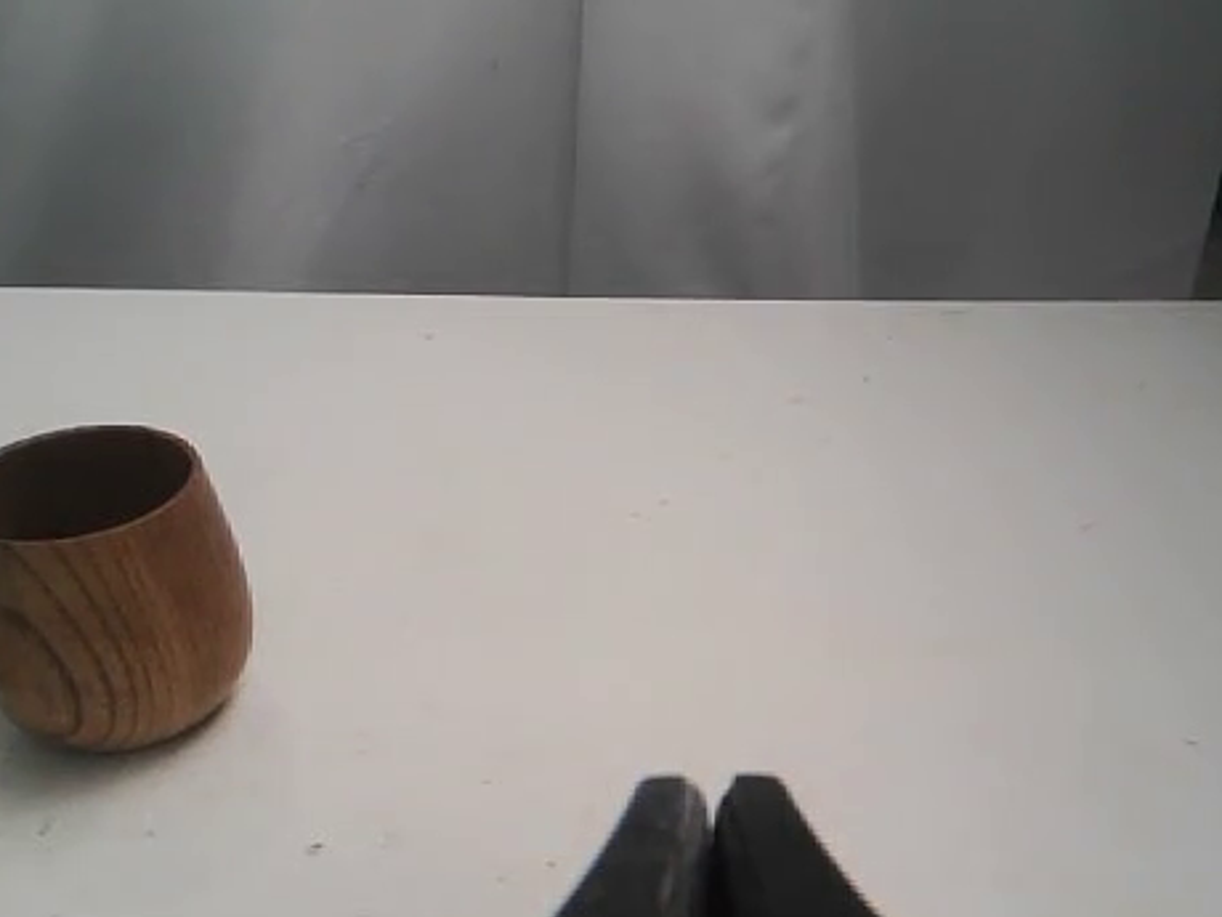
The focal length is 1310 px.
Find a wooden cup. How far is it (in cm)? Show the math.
Location: (99, 588)
Opposite edges: (47, 434), (151, 744)
Span in pixels = sqrt((151 - 47)^2 + (744 - 434)^2) = 327 px
Physical span ≈ 9.5 cm
Depth = focal length * physical span / span in pixels = 1310 * 9.5 / 327 = 38.1 cm
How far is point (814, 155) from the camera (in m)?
0.79
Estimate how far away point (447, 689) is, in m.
0.42
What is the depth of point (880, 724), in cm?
41.2
